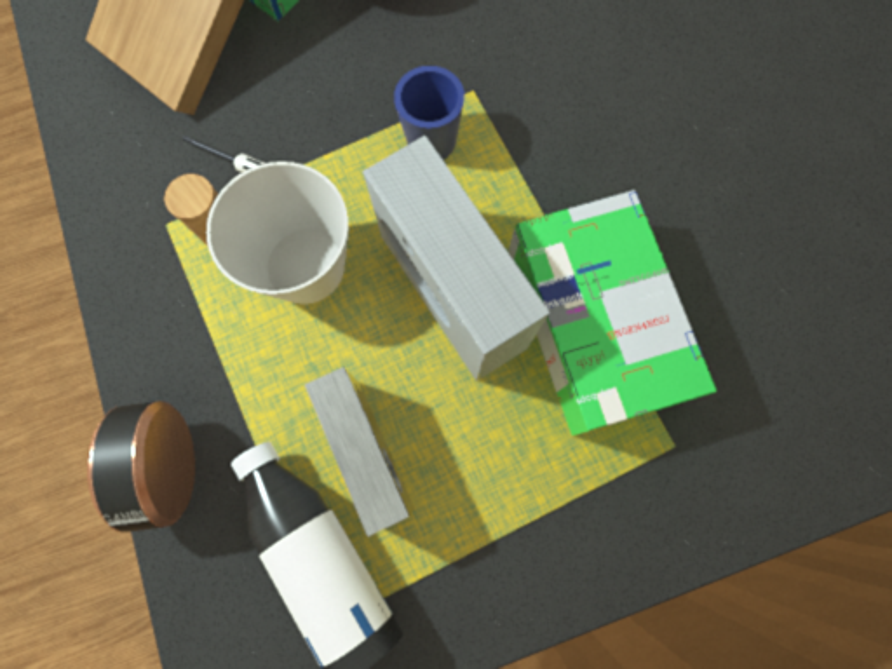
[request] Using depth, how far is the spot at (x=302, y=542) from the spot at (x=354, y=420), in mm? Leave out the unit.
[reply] 85
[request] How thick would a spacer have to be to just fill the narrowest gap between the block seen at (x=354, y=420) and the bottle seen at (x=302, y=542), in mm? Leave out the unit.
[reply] 19
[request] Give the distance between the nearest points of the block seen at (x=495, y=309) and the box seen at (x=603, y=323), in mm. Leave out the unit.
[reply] 11
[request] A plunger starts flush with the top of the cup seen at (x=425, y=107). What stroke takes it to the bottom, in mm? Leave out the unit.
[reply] 55
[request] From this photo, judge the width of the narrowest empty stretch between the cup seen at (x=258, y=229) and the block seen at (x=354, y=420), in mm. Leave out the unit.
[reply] 59
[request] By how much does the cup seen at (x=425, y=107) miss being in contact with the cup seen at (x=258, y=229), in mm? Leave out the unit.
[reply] 81
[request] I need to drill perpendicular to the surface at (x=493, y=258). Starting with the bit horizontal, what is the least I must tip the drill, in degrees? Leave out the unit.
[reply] 90
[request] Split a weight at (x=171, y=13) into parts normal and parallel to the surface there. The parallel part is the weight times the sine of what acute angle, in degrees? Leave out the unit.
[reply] 31
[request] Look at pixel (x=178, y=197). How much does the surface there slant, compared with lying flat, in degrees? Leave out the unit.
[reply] 0
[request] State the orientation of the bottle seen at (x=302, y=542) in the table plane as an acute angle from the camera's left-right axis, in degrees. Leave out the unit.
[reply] 57
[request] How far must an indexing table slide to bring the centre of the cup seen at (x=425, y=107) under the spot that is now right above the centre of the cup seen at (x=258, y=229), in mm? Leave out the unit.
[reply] 153
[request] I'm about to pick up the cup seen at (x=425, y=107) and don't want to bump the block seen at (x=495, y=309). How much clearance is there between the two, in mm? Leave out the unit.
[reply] 36
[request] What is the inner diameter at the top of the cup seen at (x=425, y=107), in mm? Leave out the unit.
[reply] 43
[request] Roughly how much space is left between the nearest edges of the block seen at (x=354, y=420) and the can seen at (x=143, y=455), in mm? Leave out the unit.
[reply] 101
